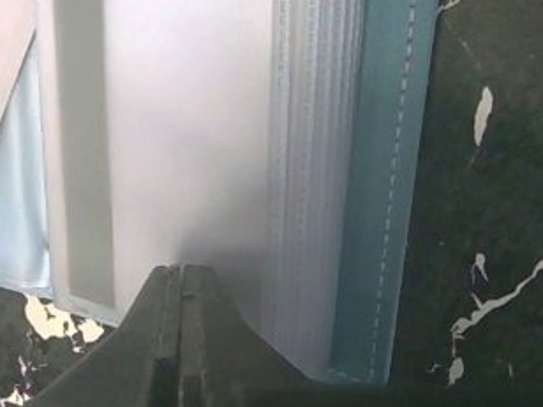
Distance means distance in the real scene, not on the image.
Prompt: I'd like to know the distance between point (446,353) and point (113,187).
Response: Approx. 2.9 inches.

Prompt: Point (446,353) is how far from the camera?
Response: Approx. 6.1 inches.

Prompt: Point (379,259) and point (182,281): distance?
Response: Approx. 1.6 inches.

